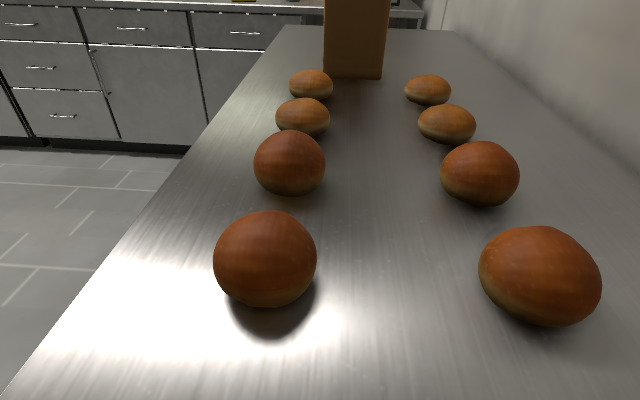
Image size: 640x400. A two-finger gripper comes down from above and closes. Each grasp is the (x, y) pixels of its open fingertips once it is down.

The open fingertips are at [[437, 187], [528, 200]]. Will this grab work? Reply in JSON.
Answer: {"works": false, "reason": "slips"}

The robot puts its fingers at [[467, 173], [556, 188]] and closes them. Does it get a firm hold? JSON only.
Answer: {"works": false, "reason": "finger_hits_object"}

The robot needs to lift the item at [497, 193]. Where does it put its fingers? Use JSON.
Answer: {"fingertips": [[438, 167], [522, 177]]}

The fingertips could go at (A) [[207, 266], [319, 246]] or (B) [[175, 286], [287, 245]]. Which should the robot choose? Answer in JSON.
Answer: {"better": "A", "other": "finger_hits_object"}

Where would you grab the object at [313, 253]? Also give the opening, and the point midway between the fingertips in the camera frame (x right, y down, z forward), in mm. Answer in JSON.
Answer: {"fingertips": [[209, 276], [317, 242]], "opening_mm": 90, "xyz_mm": [-42, 47, 272]}

